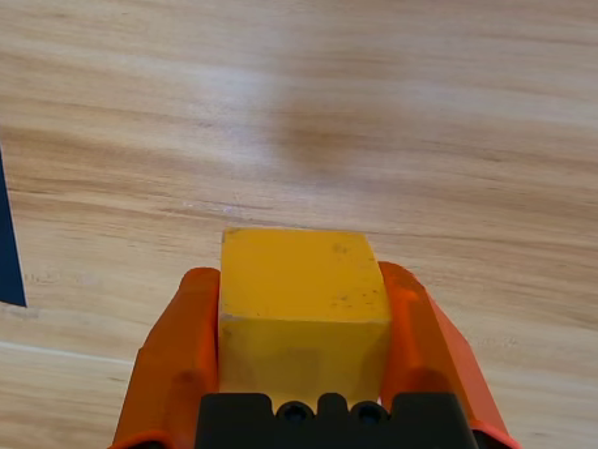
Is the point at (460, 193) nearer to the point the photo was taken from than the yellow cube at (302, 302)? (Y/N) N
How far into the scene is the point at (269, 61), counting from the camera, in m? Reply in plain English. The camera is separated from the point at (269, 61) by 0.200 m.
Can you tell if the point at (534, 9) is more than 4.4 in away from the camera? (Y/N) Y
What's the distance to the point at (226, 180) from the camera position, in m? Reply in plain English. Looking through the camera, the point at (226, 180) is about 0.223 m away.
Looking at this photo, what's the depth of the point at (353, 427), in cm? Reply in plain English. Seen from the camera, the point at (353, 427) lies at a depth of 7.9 cm.
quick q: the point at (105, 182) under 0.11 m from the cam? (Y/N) N
